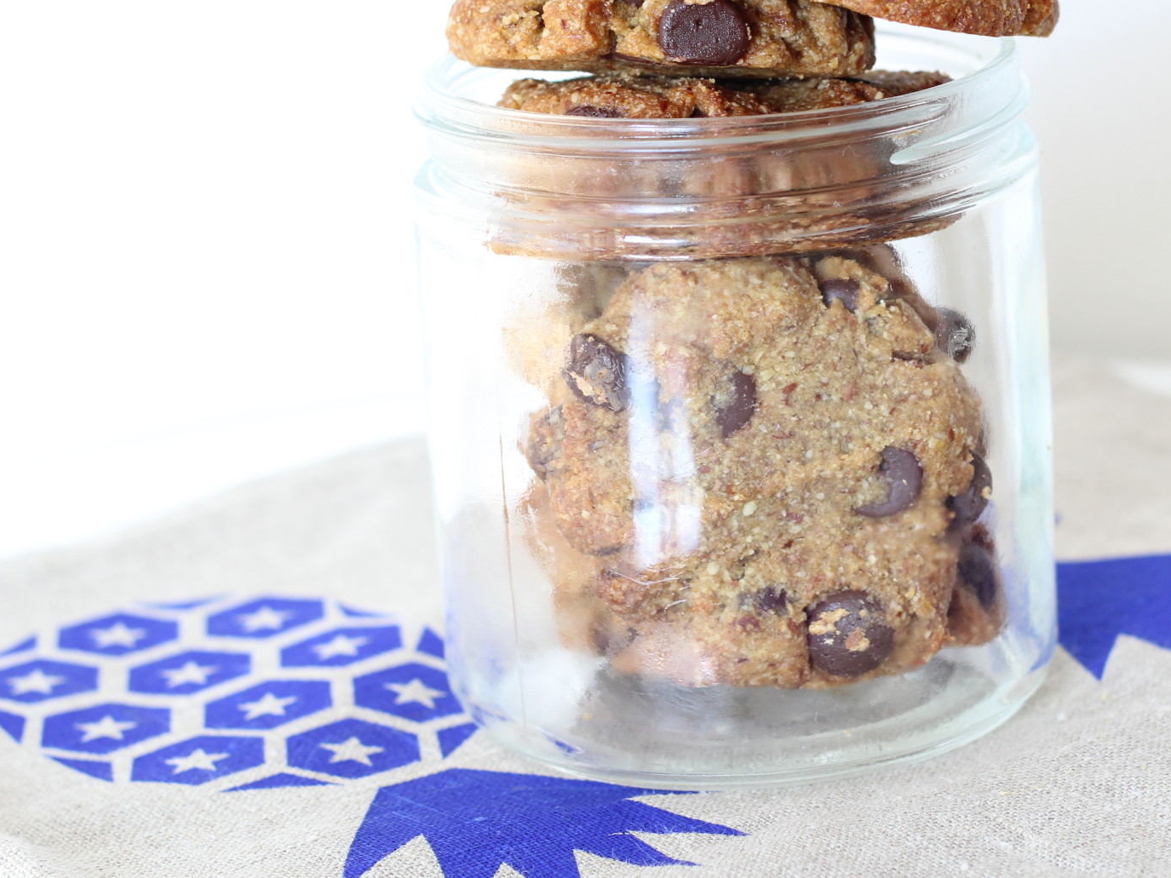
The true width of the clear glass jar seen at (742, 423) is 9.7 centimeters.
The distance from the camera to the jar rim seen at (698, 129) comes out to 38.8 centimeters.
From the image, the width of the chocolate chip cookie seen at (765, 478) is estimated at 7.3 centimeters.
